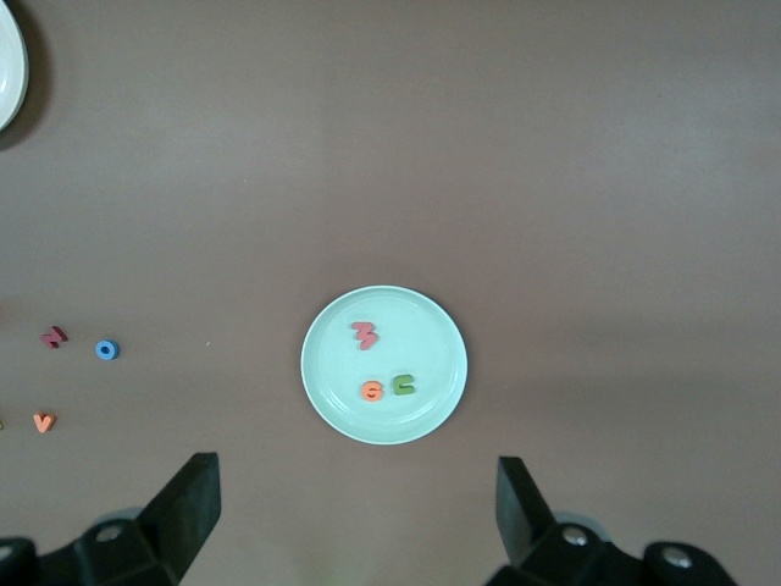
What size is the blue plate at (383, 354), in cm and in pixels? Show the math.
True span ≈ 19.8 cm
Opposite edges: (302, 365), (466, 365)
Span in the image = 466 - 302 = 164 px
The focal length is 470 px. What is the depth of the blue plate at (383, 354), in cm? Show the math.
Distance from the camera = focal length * true span / span in the image = 470 * 19.8 / 164 = 56.7 cm
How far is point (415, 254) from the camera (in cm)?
56.2
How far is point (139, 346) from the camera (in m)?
0.599
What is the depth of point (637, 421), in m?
0.584
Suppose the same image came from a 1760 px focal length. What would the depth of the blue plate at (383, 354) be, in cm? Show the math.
Distance from the camera = focal length * true span / span in the image = 1760 * 19.8 / 164 = 212.5 cm
